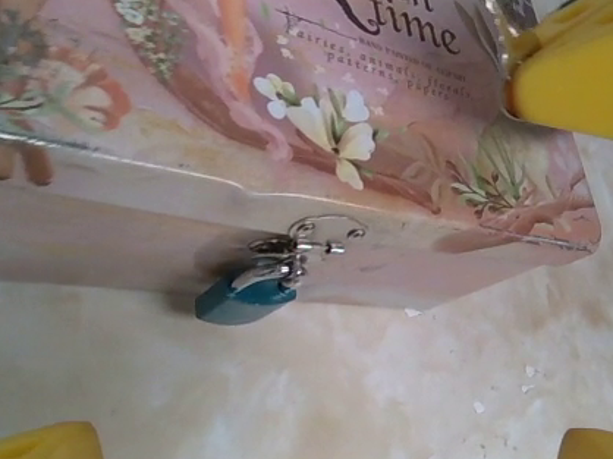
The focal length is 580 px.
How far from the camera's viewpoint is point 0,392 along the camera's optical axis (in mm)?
161

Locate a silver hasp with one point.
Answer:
(307, 242)

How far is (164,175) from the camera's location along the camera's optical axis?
0.12 meters

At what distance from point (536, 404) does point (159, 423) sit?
0.19m

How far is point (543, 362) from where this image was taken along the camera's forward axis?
299mm

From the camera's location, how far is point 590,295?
13.81 inches

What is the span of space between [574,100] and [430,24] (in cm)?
6.7

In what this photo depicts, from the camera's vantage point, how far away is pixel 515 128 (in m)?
0.20

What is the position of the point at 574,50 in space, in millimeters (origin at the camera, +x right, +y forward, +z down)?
(68, 145, -45)

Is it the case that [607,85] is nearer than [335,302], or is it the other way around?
[607,85]

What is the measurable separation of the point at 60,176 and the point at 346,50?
0.09m

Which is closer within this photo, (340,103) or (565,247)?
(340,103)

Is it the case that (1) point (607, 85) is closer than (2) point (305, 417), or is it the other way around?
(1) point (607, 85)

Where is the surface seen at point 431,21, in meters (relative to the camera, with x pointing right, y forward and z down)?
(0.043, 0.200, -0.072)

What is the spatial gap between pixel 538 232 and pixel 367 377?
91mm

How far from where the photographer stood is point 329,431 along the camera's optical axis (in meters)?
0.21

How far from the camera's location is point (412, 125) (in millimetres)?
171

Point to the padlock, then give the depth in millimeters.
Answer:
(244, 295), 171 millimeters

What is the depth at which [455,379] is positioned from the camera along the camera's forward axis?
0.26 metres
